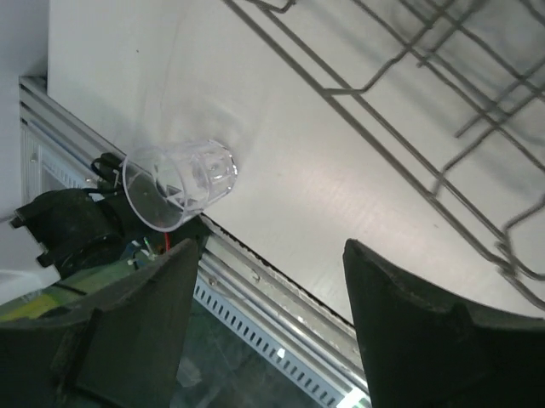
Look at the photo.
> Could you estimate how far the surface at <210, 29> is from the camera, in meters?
The depth is 0.328 meters.
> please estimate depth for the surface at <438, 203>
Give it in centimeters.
It's about 27.4 centimeters away.
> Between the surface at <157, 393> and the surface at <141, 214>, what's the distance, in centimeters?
Around 26.4 centimeters.
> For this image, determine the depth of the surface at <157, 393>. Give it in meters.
I'd estimate 0.095 meters.
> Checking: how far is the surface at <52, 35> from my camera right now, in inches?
Depth: 17.8 inches.
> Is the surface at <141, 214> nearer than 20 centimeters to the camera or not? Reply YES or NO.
NO.
